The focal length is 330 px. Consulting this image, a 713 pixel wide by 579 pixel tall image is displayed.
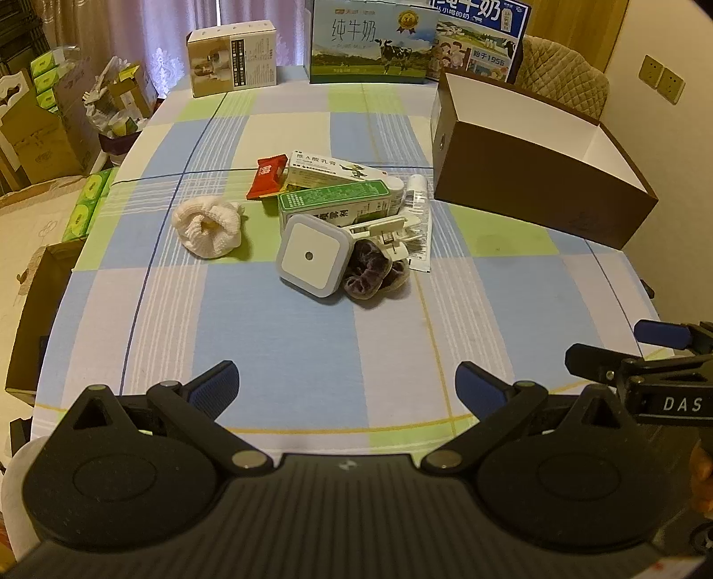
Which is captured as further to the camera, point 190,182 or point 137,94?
point 137,94

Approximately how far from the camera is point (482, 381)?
10.9cm

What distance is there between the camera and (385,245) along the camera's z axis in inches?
12.74

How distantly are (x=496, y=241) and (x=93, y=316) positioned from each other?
0.482 metres

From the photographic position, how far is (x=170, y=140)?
0.472 m

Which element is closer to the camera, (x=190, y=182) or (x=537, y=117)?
(x=190, y=182)

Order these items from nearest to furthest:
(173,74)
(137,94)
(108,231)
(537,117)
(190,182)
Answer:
(108,231)
(190,182)
(537,117)
(137,94)
(173,74)

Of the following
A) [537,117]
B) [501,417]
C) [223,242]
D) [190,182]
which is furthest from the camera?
[537,117]

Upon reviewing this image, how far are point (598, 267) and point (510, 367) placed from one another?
0.810 ft

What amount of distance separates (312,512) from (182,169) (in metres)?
0.498

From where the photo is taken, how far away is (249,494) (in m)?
0.049

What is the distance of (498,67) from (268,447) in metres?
0.847

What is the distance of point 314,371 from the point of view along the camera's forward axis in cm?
27.7

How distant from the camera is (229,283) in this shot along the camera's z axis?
12.66 inches

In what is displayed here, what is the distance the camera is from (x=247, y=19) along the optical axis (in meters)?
1.137

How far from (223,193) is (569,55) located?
39.47 inches

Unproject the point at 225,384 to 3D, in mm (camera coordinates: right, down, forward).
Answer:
(-47, 38, 117)

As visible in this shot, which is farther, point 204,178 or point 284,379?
point 204,178

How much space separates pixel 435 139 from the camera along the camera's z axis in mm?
468

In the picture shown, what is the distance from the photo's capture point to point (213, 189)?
40.7 cm

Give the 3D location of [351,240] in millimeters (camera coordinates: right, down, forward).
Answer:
(3, -39, 292)

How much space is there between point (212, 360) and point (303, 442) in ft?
0.350

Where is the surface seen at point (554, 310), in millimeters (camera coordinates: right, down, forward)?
(239, 30, 333)
